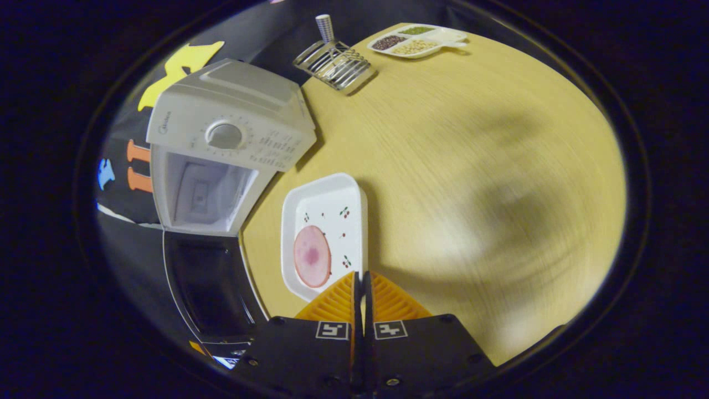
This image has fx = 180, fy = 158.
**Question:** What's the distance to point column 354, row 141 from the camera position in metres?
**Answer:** Its depth is about 0.205 m.

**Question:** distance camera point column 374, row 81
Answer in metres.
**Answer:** Point column 374, row 81 sits about 0.199 m away.

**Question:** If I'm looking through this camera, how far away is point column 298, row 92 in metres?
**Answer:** The depth is 0.287 m.

